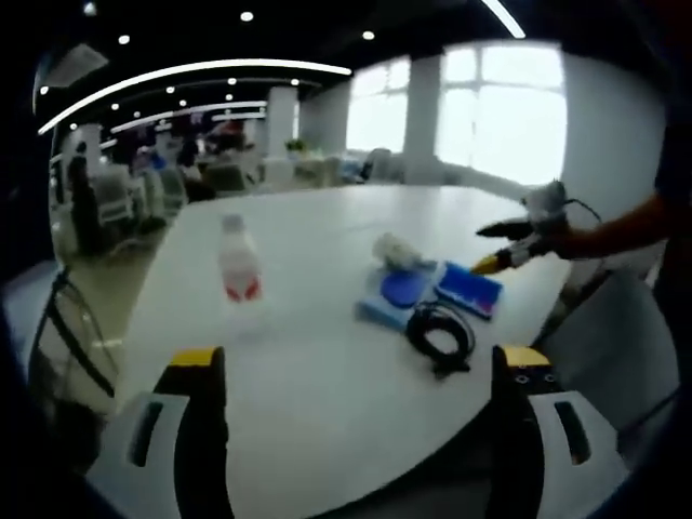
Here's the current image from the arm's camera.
1. How much distance separates the camera from the white table seen at <324, 422>, in mm? Tell me briefly.
Maybe 197 mm.
2. Estimate, in the real 3D scene, the distance from the white table seen at <324, 422> to pixel <382, 394>. Give it in mm. Tell me briefly.
Somewhere around 76 mm.
3. Answer this for the image: pixel <489, 281> closer to the camera than pixel <426, 257>? True or false?
True.
4. What's nearer the camera in this picture, pixel <247, 220> or pixel <515, 155>? Answer in a sentence.
Pixel <247, 220> is nearer the lens.
5. Determine the distance from pixel <258, 175> to pixel <515, 155>. Give it in mm. Tell me briefly.
Best guess: 2747 mm.
6. Need depth of pixel <258, 175> from the camera. Give it in mm. Tell me briefly.
Looks like 2058 mm.
